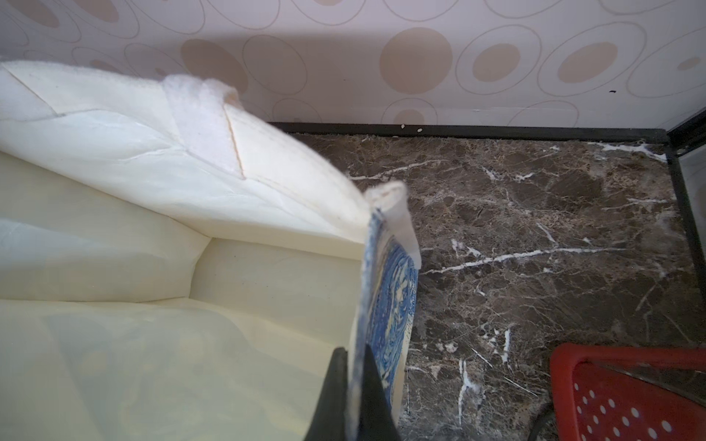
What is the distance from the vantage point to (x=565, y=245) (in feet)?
1.17

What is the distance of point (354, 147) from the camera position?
0.45 m

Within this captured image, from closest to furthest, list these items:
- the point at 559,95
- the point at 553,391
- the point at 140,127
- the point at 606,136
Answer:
the point at 140,127, the point at 553,391, the point at 559,95, the point at 606,136

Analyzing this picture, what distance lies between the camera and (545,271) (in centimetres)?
35.0

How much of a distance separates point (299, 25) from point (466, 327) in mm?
450

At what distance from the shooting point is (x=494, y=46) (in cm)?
32.4

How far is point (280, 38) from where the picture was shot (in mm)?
355

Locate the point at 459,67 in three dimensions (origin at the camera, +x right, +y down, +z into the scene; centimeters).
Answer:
(15.6, -20.5, 35.7)

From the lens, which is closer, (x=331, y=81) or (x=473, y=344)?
(x=473, y=344)

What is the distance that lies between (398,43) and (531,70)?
0.628 feet

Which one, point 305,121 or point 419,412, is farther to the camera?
point 305,121

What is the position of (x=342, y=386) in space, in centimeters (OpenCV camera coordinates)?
(-0.3, 4.6, 7.2)

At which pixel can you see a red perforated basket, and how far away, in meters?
[626,397], 0.215 meters

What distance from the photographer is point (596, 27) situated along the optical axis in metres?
0.28

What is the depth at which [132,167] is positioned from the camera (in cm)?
16.1

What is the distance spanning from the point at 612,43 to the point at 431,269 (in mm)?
341

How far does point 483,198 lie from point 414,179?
111 mm

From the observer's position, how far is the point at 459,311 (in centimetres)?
35.1
